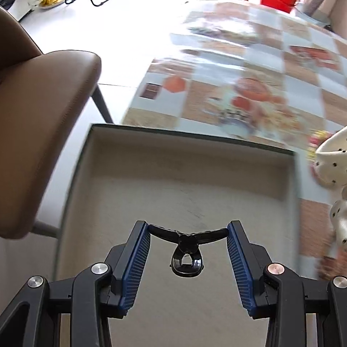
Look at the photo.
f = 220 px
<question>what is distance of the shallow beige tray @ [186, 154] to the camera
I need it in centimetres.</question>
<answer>22.3 centimetres</answer>
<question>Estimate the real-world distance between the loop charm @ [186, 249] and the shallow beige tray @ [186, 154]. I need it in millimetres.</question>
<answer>125 millimetres</answer>
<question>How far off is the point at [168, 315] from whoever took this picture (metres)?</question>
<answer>0.175 metres</answer>
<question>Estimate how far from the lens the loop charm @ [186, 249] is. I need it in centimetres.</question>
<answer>11.3 centimetres</answer>
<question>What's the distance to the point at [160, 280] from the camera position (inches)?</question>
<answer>7.4 inches</answer>
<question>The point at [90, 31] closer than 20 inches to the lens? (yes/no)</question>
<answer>No</answer>
